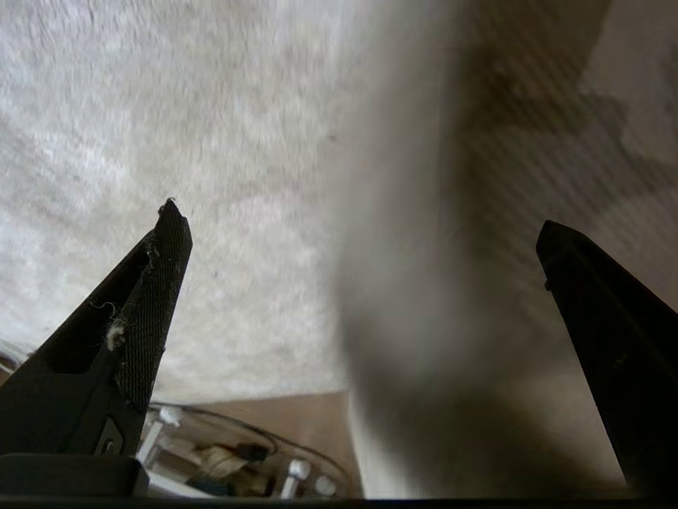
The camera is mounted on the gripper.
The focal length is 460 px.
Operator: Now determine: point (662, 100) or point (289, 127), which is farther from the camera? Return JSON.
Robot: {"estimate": "point (289, 127)"}
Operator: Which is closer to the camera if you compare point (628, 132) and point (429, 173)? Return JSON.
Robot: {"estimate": "point (628, 132)"}
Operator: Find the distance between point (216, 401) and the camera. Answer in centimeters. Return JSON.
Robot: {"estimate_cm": 89.6}
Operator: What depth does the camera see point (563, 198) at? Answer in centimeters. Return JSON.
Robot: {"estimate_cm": 24.7}
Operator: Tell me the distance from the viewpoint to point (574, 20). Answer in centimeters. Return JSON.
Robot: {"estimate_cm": 18.4}
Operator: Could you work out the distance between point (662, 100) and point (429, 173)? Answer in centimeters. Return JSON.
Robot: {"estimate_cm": 10.6}
